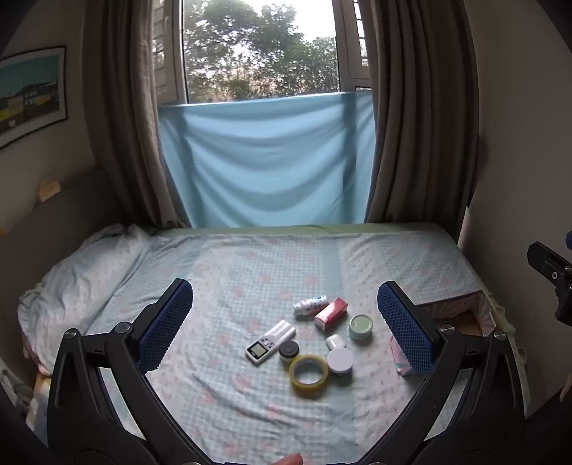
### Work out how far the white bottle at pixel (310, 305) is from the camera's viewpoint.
24.8 in

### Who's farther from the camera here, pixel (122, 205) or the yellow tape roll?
pixel (122, 205)

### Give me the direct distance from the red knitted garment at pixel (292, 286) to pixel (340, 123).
not in view

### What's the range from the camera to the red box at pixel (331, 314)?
23.4 in

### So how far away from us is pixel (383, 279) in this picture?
28.5 in

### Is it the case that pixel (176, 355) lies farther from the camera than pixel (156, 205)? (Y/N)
N

